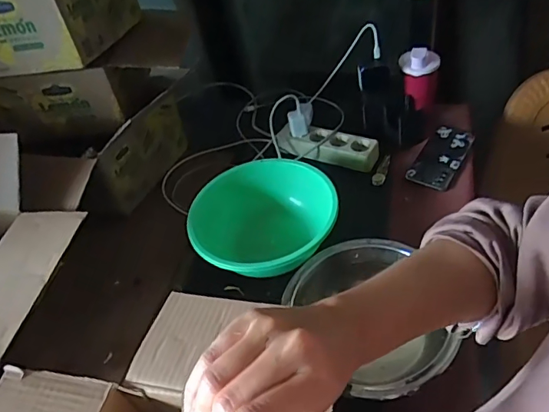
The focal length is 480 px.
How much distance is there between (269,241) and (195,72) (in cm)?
48.2

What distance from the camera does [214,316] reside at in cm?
58.3

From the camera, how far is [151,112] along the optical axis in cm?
92.5

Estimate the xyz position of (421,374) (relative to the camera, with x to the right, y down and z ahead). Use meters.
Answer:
(0.168, 0.192, 0.536)

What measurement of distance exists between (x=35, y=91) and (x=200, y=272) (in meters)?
0.40

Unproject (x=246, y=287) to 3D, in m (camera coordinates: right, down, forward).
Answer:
(-0.041, 0.126, 0.747)

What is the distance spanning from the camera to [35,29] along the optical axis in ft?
2.37

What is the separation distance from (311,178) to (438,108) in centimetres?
33.5

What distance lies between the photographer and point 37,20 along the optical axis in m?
0.71

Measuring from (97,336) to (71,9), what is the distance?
19.12 inches

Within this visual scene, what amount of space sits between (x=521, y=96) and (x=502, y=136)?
0.10m

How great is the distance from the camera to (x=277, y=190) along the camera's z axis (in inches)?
32.92

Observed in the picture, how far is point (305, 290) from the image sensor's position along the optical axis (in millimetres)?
693

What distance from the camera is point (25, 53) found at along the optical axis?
0.75 m

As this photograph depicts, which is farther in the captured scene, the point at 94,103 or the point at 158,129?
the point at 158,129

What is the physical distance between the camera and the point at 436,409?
56.0 centimetres

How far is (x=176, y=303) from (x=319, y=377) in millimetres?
409

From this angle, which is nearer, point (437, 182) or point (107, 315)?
point (107, 315)

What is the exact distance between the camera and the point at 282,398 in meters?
0.21

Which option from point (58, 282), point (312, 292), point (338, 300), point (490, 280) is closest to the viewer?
point (338, 300)

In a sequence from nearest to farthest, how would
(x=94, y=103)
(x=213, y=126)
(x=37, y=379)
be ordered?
(x=37, y=379) < (x=94, y=103) < (x=213, y=126)

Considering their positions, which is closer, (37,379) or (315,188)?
(37,379)

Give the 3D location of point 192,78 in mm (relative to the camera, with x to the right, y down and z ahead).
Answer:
(-182, -287, 1093)
